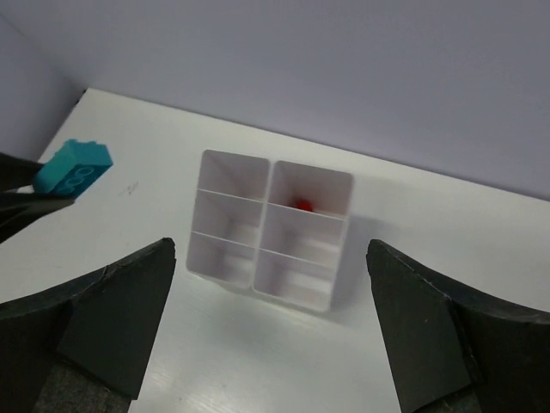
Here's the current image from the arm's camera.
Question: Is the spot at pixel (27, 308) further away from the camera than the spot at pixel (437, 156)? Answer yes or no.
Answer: no

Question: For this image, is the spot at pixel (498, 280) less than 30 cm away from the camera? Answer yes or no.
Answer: no

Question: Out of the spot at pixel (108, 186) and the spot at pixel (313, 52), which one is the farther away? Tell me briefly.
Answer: The spot at pixel (108, 186), it's more distant.

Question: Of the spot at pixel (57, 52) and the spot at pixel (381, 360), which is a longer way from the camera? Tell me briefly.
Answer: The spot at pixel (57, 52), by depth.

